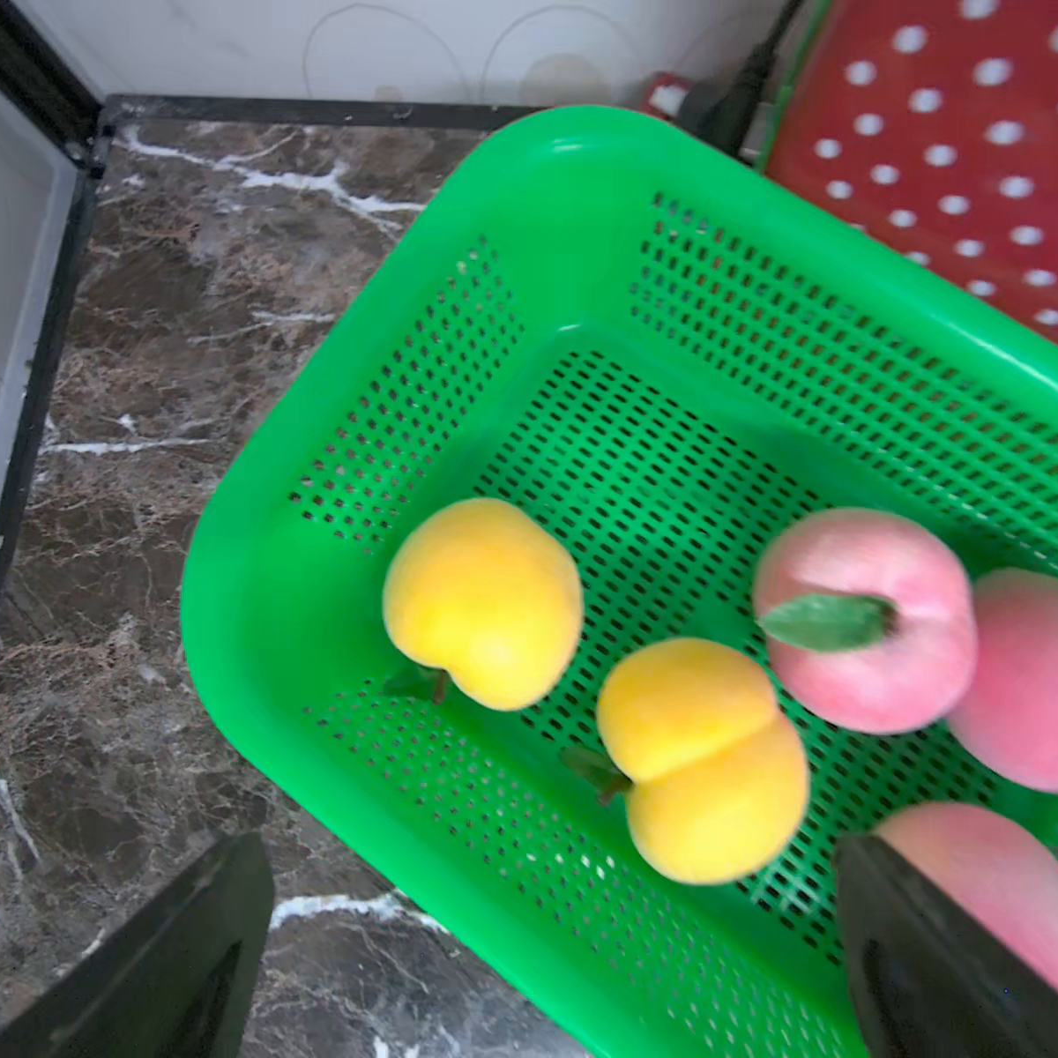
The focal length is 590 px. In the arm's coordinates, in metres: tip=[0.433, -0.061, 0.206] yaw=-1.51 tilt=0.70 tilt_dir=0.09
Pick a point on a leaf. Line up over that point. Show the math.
Leaf: pixel (815, 622)
Going straight down, the gripper lands at: (560, 741)
Error right in the image ≈ 0.094 m
Error up in the image ≈ 0.044 m
Image right, in the arm's axes = (cos(yaw), sin(yaw)) = (cos(-1.51), sin(-1.51)) = (0.061, -0.998)
Image up, in the arm's axes = (-sin(yaw), cos(yaw)) = (0.998, 0.061)
Move = error right · image right + error up · image up = 0.094 · (0.061, -0.998) + 0.044 · (0.998, 0.061) = (0.050, -0.091) m
New position = tip + move = (0.433, -0.061) + (0.050, -0.091) = (0.483, -0.152) m
Length of the move = √(0.050² + (-0.091)²) = 0.104 m
Lined up already (within 0.02 m)? 0.104 ≥ 0.02, so no
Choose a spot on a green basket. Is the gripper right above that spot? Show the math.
Green basket: pixel (628, 346)
Going straight down, the gripper lands at: (560, 741)
Error right in the image ≈ 0.037 m
Error up in the image ≈ 0.184 m
Image right, in the arm's axes = (cos(yaw), sin(yaw)) = (cos(-1.51), sin(-1.51)) = (0.061, -0.998)
Image up, in the arm's axes = (-sin(yaw), cos(yaw)) = (0.998, 0.061)
Move = error right · image right + error up · image up = 0.037 · (0.061, -0.998) + 0.184 · (0.998, 0.061) = (0.186, -0.026) m
New position = tip + move = (0.433, -0.061) + (0.186, -0.026) = (0.619, -0.087) m
Length of the move = √(0.186² + (-0.026)²) = 0.188 m
Lined up (within 0.02 m)? 0.188 ≥ 0.02, so no
